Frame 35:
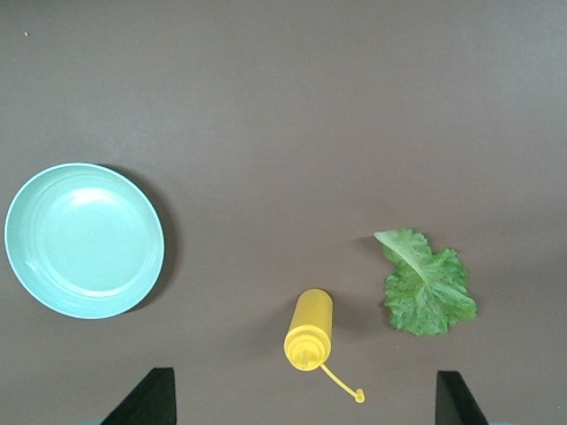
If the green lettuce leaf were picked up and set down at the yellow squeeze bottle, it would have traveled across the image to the left.
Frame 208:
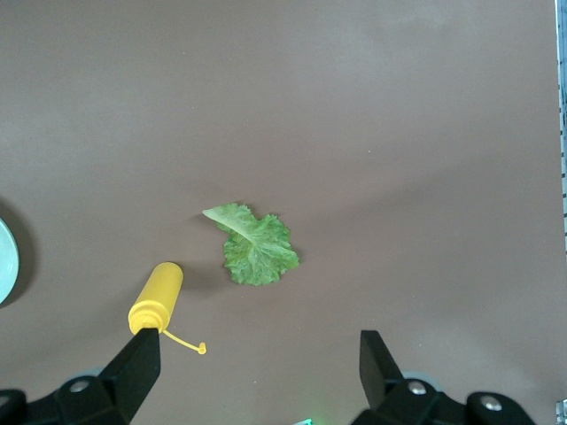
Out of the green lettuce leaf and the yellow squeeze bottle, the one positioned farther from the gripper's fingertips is the green lettuce leaf.
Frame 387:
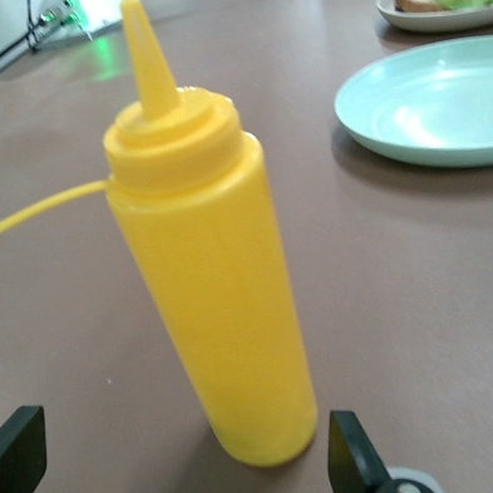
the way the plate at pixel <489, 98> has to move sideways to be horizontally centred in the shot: left.
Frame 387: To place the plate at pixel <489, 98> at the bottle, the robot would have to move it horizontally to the left in the image.
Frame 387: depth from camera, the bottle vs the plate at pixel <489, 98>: closer
